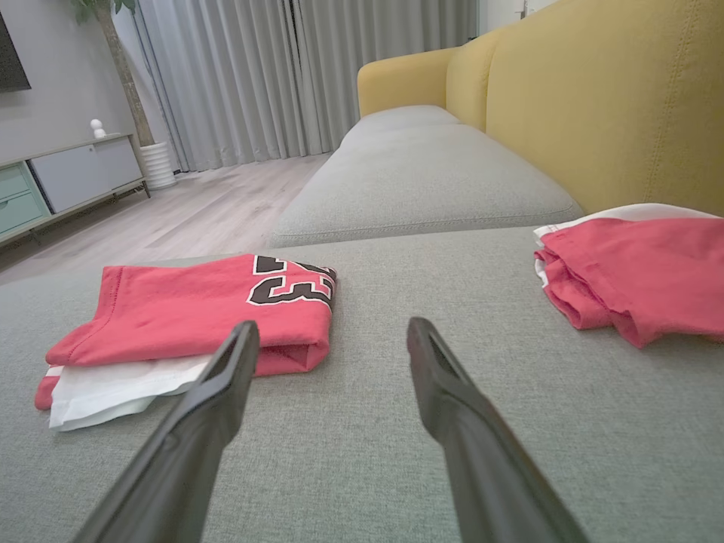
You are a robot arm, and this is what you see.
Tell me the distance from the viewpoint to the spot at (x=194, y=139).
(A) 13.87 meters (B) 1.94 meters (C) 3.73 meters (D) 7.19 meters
C
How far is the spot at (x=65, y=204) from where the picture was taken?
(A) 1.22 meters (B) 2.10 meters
B
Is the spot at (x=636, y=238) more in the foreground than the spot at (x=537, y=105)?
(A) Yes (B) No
A
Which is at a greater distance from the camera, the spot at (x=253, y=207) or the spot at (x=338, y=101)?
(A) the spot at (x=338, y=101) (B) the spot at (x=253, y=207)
A
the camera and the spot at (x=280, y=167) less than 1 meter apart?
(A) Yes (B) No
B
